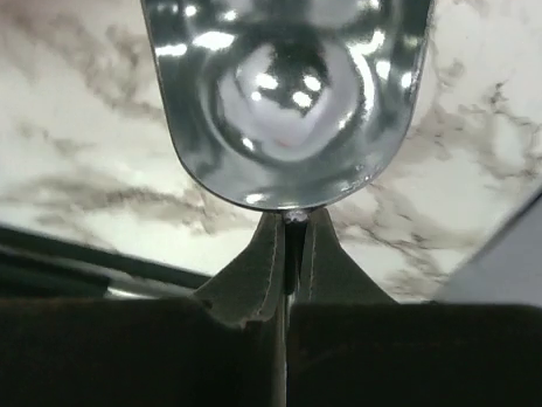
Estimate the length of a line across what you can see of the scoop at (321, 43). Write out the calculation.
True size ≈ 6.3 cm
Opposite edges: (152, 43), (424, 43)
Size in the image = 424 - 152 = 272 px
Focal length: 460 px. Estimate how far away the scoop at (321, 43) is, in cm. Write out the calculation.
Distance from the camera = focal length · true size / size in the image = 460 · 6.3 / 272 = 10.7 cm
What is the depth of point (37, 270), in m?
0.271
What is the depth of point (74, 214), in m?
0.252
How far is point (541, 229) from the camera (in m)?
0.374
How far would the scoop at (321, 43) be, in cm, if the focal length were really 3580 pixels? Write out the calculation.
Distance from the camera = focal length · true size / size in the image = 3580 · 6.3 / 272 = 82.9 cm
